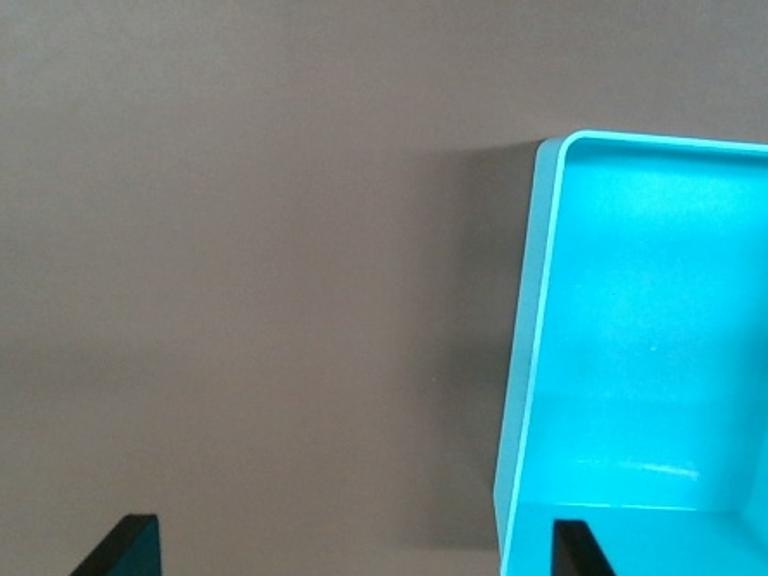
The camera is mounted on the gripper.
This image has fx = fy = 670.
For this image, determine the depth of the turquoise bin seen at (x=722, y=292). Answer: 0.516 m or so.
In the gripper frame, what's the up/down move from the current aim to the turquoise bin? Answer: Nudge it 0.017 m up.
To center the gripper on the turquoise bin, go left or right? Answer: Should be right.
